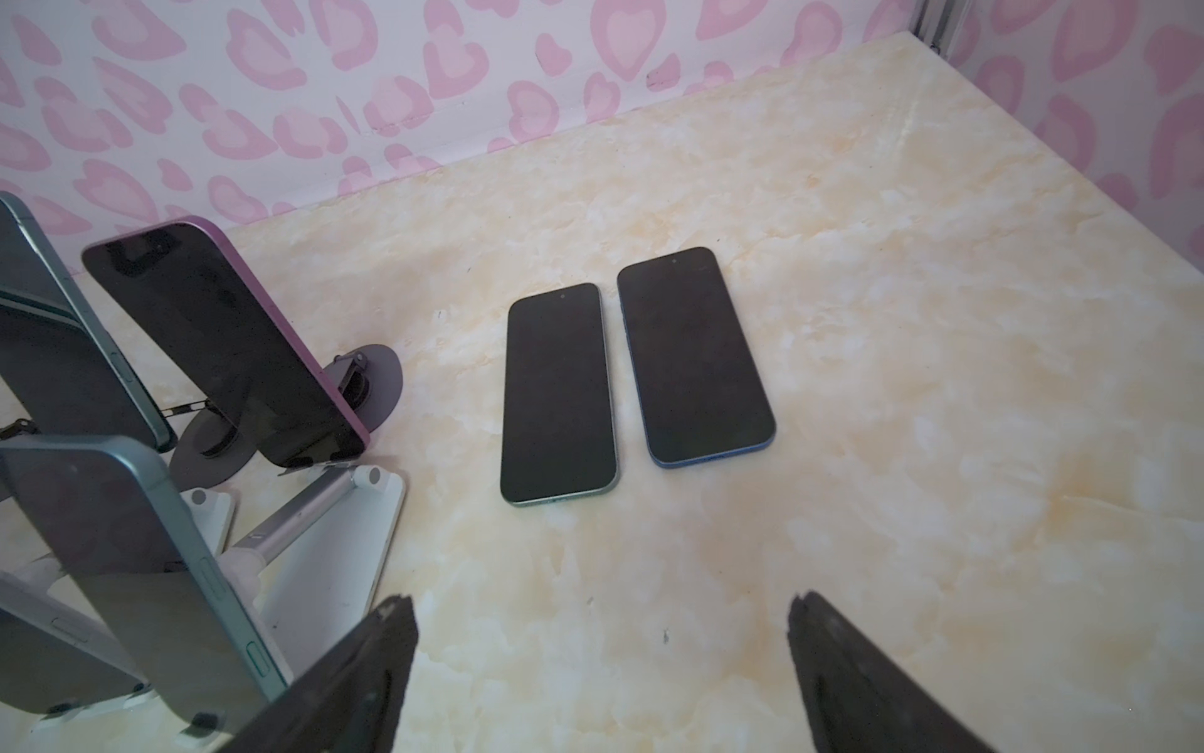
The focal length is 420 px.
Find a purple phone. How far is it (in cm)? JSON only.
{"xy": [173, 270], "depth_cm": 20.2}
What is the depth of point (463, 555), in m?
0.24
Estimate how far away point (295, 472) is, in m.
0.29
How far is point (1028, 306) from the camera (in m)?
0.24
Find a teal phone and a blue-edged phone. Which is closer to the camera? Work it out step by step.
Teal phone: at (98, 497), depth ≈ 14.3 cm
Blue-edged phone: at (704, 403), depth ≈ 24.5 cm
Depths: 14.3 < 24.5
Closer to the camera: teal phone
